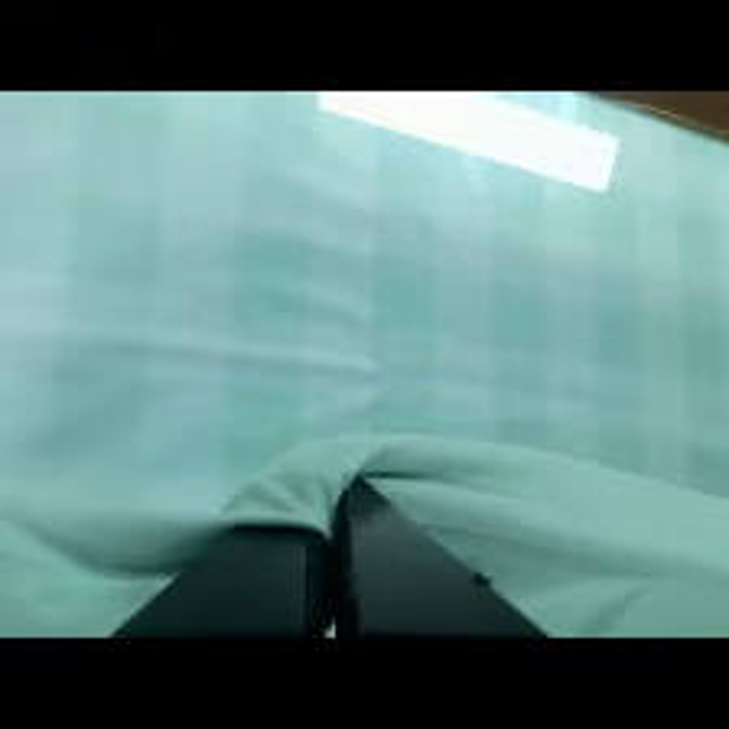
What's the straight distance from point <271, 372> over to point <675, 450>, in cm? 27.9 centimeters
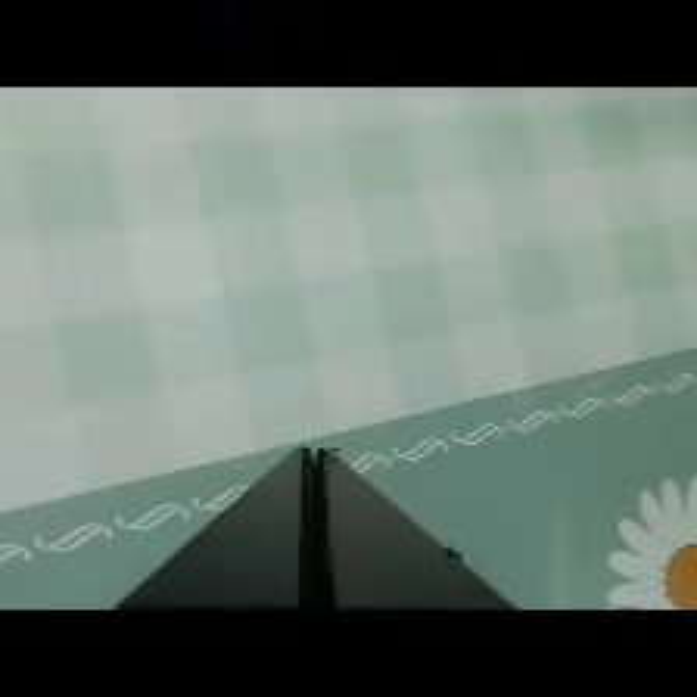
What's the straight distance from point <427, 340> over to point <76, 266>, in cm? 18.3 centimeters
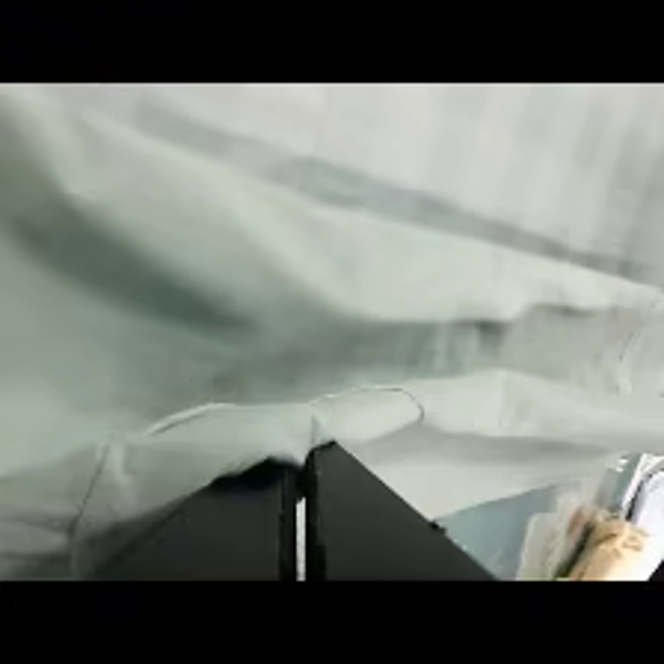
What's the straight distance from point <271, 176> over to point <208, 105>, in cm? 3.9 centimeters
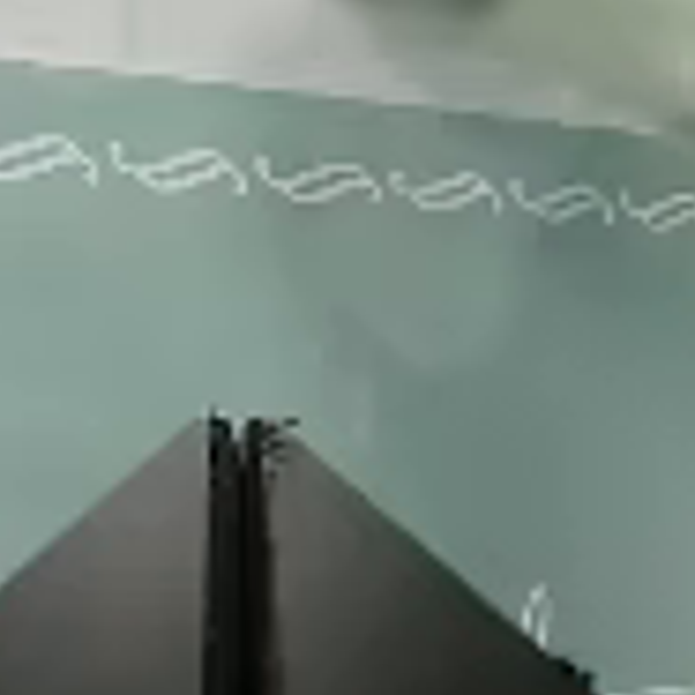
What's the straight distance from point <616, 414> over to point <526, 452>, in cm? 3.0 centimeters
